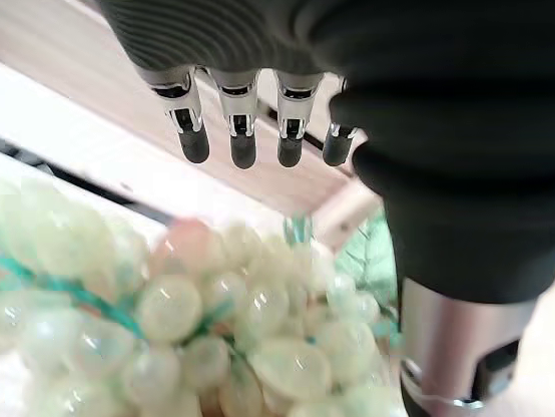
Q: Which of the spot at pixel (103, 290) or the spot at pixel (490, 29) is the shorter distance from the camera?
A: spot at pixel (490, 29)
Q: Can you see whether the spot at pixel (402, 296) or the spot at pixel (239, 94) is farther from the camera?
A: spot at pixel (239, 94)
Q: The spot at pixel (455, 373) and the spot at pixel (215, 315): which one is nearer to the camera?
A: spot at pixel (455, 373)
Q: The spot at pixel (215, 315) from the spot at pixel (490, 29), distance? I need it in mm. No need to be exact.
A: 105
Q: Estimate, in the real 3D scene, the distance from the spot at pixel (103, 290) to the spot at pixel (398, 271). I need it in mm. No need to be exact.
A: 91
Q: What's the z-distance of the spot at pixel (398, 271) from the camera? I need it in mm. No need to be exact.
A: 68
